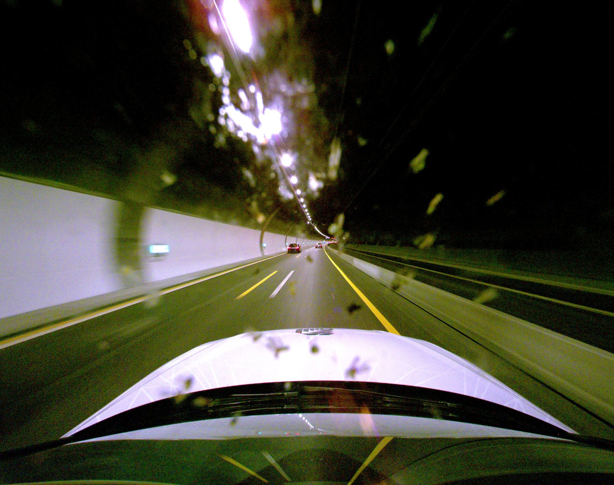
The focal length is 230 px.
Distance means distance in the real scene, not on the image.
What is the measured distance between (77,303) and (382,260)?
17.5 metres

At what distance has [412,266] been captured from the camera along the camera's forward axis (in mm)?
14698

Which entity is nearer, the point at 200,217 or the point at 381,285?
the point at 381,285

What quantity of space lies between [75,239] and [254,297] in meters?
5.44

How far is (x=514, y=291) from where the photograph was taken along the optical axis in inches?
272

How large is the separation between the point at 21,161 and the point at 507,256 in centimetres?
1796

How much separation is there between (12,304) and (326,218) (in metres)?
56.5

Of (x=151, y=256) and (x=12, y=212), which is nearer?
(x=12, y=212)

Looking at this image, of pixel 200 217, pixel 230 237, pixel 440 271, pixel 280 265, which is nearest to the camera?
pixel 440 271

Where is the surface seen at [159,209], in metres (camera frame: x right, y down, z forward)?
(-6.48, -1.34, 9.79)

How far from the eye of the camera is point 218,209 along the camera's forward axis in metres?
14.9

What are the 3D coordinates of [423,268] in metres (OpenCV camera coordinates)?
(6.43, 1.53, 13.14)

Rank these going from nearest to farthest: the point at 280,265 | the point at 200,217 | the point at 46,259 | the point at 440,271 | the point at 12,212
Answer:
the point at 12,212
the point at 46,259
the point at 440,271
the point at 200,217
the point at 280,265

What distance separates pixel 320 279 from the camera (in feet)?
30.8

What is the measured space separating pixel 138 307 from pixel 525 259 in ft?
49.5

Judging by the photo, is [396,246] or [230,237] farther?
[396,246]

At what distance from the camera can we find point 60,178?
5.93m

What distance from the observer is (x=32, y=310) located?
5.19 meters

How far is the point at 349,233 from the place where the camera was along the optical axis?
71.3m

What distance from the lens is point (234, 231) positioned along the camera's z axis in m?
19.2

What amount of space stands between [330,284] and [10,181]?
8545mm

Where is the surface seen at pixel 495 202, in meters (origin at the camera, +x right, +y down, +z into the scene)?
(9.81, -2.04, 12.21)

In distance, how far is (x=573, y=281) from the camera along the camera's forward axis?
25.8 ft
